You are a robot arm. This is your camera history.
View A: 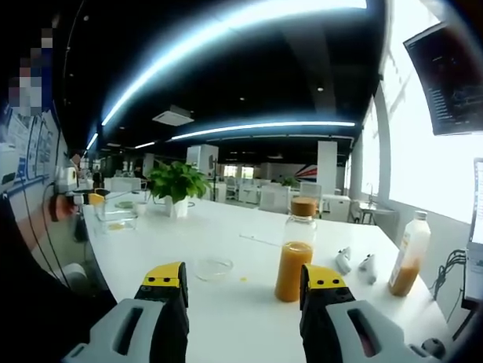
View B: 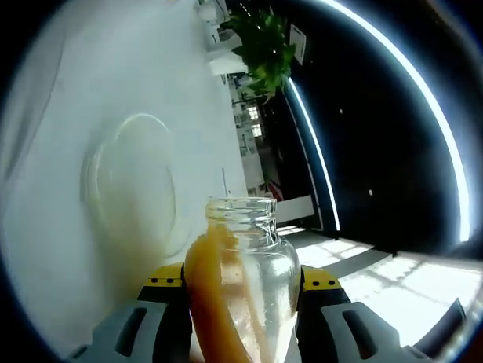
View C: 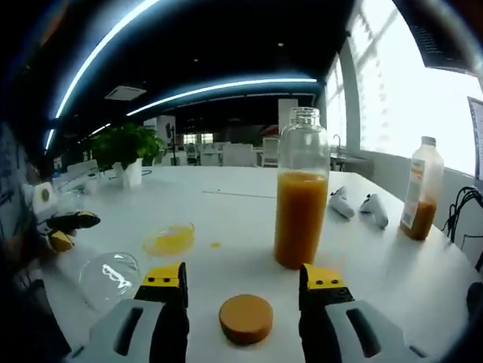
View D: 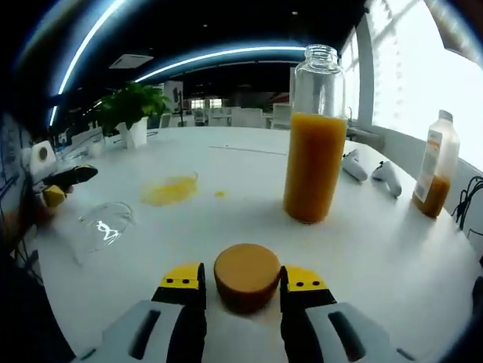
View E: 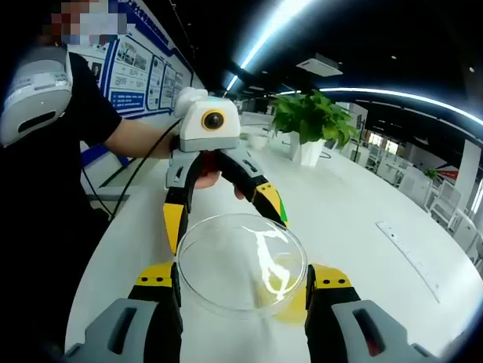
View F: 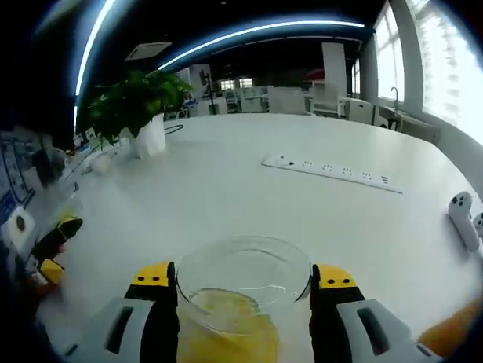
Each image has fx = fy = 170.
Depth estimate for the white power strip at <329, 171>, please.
0.9 ft
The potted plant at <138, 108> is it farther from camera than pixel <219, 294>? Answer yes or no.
Yes
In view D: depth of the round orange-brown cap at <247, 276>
0.3 ft
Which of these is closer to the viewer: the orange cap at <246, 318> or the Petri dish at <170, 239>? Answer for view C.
The orange cap
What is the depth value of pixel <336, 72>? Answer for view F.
11.4 ft
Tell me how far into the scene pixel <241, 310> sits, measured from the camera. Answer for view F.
0.3 ft
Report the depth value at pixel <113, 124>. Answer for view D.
1.7 ft
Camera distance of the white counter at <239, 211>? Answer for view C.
1.3 ft
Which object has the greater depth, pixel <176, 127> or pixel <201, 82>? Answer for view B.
Pixel <201, 82>
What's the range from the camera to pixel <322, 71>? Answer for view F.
11.9 ft
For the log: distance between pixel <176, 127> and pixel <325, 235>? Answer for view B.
17.6 ft
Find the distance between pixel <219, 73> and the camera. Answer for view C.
10.8 ft
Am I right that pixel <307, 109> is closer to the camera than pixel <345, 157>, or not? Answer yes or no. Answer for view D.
Yes
